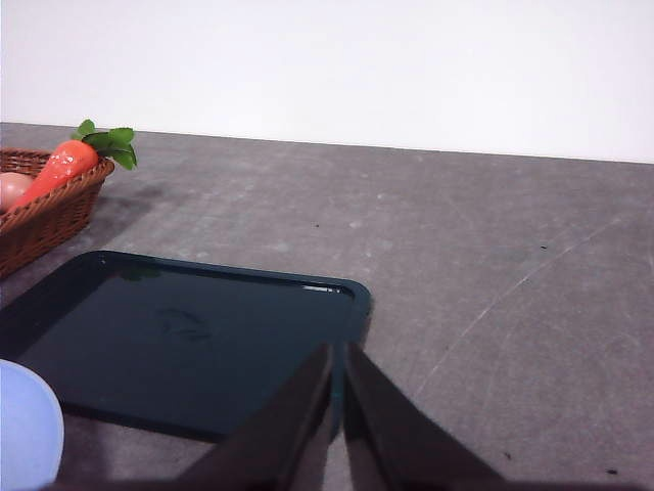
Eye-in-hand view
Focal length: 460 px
**Tell me how far the end effector's fingertips are from the brown wicker basket at (x=46, y=222). Tell me briefly.**
0.390 m away.

**How far laterally do the gripper fingers have to travel to be aligned with the black tray at (x=141, y=342)? Tell me briefly.**
From here, 0.136 m left.

